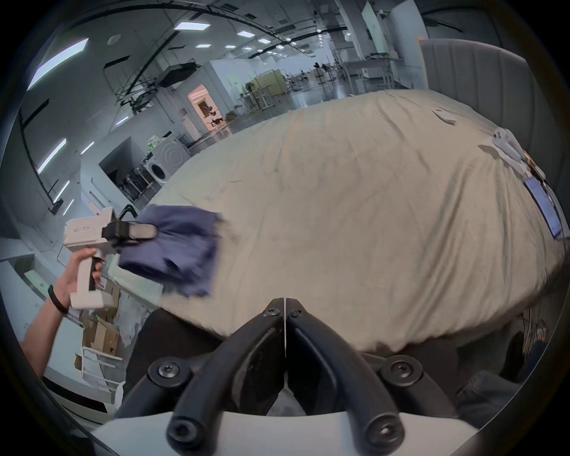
**Need depth of pixel (193, 174) from the camera. Report lengths in cm.**
From the lens, pixel (193, 174) is about 79.9 centimetres away.

**How far off is pixel (344, 349) from pixel (234, 309) in cm?**
A string stretched from pixel (234, 309) to pixel (344, 349) would measure 20.2 centimetres.

**Please verify whether the lens is less than 30 centimetres from pixel (234, 309). Write 1 for yes and 0 for no.**
1

**Figure out whether pixel (387, 215) or pixel (344, 349) is nearer the camera.**
Measured from the camera, the closer of pixel (344, 349) and pixel (387, 215) is pixel (344, 349).

**Say whether pixel (396, 324) sits closer to the lens than pixel (187, 272) does. Write 1 for yes and 0 for no.**
1

**Depth of pixel (243, 159) from the viewer in cm?**
Measured from the camera, pixel (243, 159) is 58.1 centimetres away.

